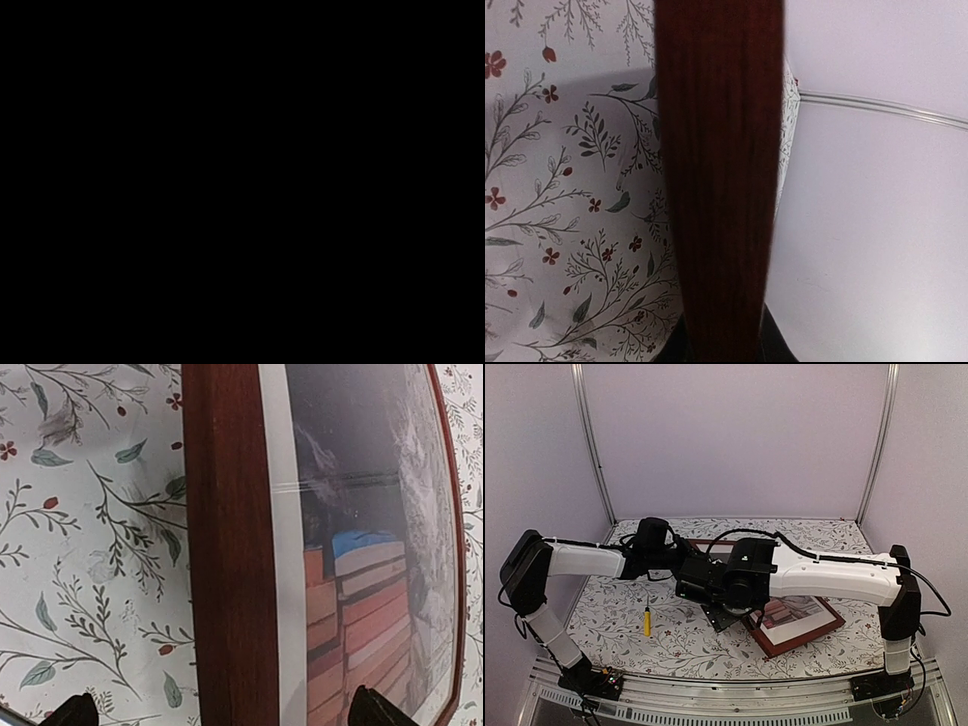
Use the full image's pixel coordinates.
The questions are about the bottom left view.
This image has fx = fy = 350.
Q: Would you say the floral bench at pixel (40, 547) lies more than 30 centimetres from where the camera is?
A: nope
Q: I'd like the distance from the camera to the spot at pixel (403, 718). Give it in cm. Spell it out.
A: eight centimetres
Q: How far is the floral bench at pixel (40, 547) away from the spot at pixel (445, 387) in cm? Spell it out.
A: forty-five centimetres
Q: The spot at pixel (96, 575) and the spot at pixel (445, 387): which one is nearer to the camera?
A: the spot at pixel (96, 575)
Q: The spot at pixel (130, 670) vs the spot at pixel (385, 563): is the first one nearer the camera?
A: nope
